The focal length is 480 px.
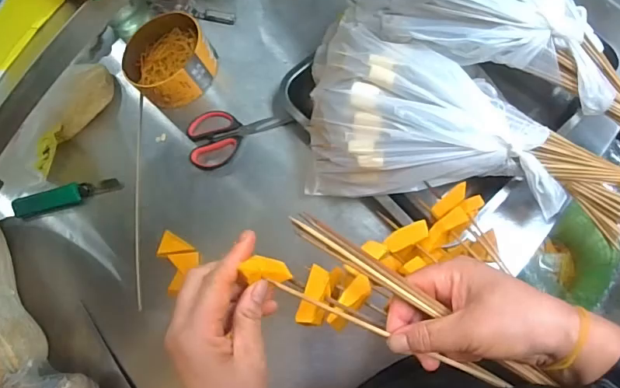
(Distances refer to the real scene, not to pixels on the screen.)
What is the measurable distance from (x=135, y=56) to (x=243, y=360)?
518 millimetres

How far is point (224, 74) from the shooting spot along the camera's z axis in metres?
0.688

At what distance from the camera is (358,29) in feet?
1.512

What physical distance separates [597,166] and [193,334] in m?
0.427

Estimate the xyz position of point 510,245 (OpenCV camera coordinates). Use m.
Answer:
(0.229, 0.055, 0.509)

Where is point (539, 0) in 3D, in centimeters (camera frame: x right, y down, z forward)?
(21.6, -19.6, 39.6)

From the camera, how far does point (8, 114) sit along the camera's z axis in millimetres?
359

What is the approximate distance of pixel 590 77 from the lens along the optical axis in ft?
1.306

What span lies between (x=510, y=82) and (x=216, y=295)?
514mm

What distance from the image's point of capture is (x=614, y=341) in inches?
9.84

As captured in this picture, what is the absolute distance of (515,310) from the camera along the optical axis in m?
0.261

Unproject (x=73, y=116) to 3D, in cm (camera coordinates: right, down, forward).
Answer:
(-36.5, -13.0, 66.6)

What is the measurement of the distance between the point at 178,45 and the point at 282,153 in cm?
22.8

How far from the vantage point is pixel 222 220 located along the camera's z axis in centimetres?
59.6

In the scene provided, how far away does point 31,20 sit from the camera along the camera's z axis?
1.138ft

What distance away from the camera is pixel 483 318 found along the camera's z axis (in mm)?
265

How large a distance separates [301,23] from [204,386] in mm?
540
